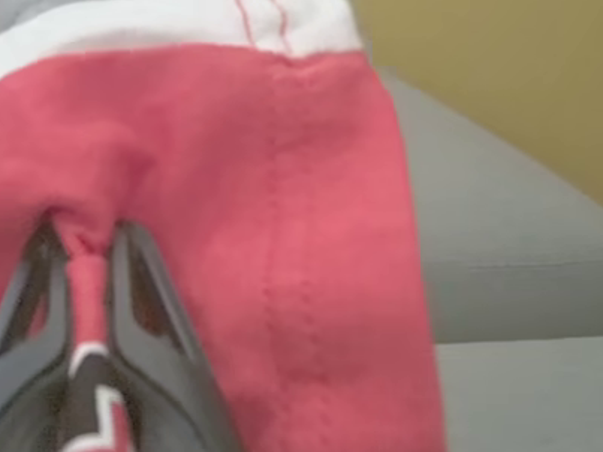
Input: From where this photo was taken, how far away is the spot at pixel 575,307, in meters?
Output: 0.680
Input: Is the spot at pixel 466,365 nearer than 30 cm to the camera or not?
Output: No.
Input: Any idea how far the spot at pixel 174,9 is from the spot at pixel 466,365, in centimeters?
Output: 38.2
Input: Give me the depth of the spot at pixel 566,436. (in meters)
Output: 0.404
